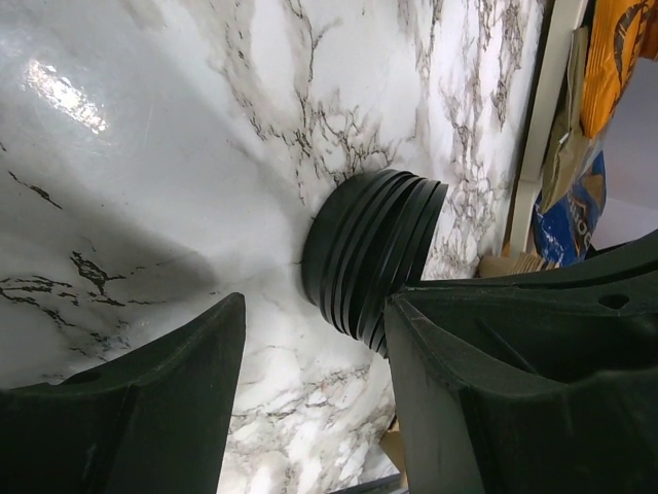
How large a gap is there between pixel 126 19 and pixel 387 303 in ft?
0.37

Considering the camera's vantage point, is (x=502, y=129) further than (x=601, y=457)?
Yes

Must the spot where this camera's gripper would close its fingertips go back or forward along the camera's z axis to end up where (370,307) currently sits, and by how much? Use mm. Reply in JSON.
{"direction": "forward", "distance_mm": 30}

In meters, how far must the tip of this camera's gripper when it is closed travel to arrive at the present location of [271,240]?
0.04

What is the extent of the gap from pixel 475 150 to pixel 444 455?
325 millimetres

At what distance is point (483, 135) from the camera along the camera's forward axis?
35.4cm

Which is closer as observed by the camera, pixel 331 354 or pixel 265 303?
pixel 265 303

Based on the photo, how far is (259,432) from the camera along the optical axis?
225 millimetres

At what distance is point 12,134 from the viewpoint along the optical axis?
0.09m

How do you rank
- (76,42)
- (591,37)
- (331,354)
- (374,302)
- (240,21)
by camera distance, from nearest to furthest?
(76,42), (240,21), (374,302), (331,354), (591,37)

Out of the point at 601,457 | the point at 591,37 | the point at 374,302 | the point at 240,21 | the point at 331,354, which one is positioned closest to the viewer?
the point at 601,457

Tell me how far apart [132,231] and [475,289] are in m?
0.13

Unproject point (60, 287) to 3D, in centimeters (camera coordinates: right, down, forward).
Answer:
(-7.4, 1.0, 10.8)

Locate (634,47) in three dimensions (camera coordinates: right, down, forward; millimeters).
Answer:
(292, -196, 384)

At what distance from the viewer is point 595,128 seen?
16.61 inches

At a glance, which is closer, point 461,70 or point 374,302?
point 374,302

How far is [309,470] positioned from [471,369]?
0.908 ft

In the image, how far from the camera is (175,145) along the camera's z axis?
0.12 meters

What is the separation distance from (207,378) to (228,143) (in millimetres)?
77

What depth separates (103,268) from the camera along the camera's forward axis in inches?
4.57

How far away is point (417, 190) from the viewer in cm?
18.4

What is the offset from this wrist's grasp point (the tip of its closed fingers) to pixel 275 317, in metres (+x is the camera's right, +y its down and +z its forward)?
(-0.021, 0.013, 0.047)

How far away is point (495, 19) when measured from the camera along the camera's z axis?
280mm

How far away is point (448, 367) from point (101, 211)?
0.10 meters

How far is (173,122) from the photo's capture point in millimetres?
117

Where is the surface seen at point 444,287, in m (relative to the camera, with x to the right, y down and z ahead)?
(0.047, 0.015, 0.167)

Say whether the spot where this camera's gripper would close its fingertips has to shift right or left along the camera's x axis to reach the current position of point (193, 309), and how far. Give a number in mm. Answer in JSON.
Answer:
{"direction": "left", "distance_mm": 45}
